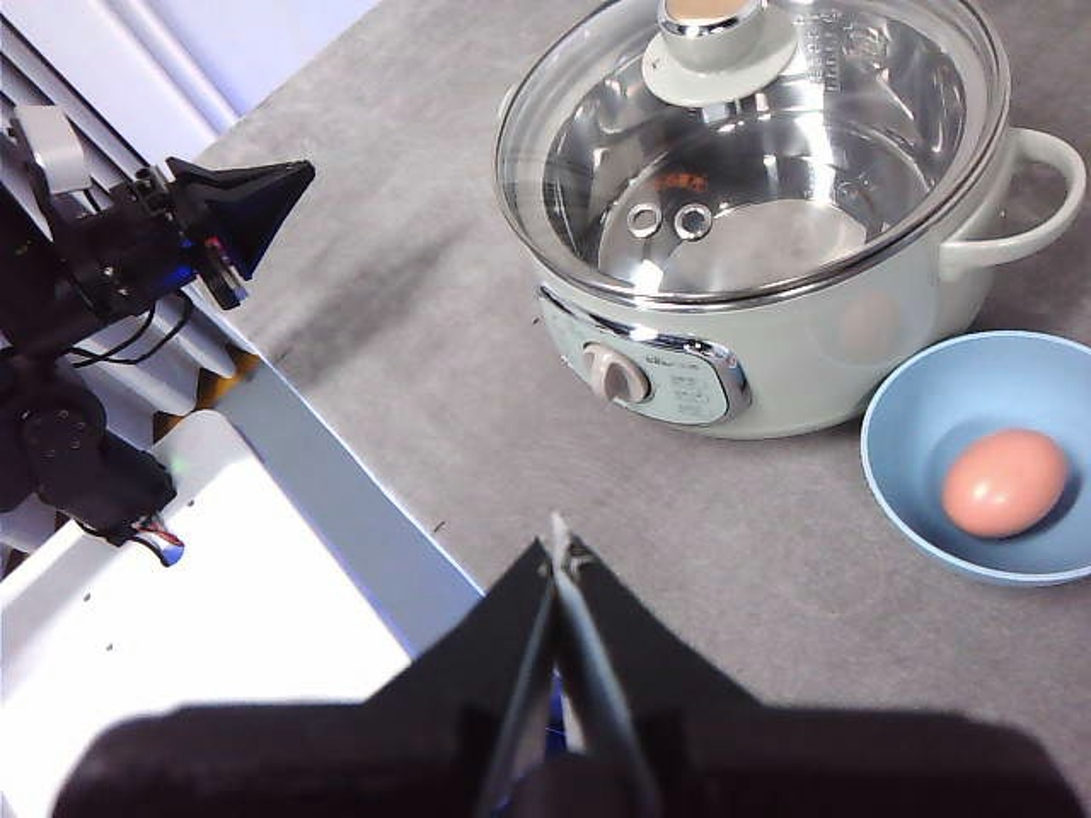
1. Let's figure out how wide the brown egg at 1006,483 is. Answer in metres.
0.056
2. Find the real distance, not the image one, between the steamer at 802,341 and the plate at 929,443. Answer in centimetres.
10.3
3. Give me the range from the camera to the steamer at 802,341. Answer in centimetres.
33.6
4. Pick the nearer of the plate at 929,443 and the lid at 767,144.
plate
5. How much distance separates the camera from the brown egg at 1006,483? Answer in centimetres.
34.0
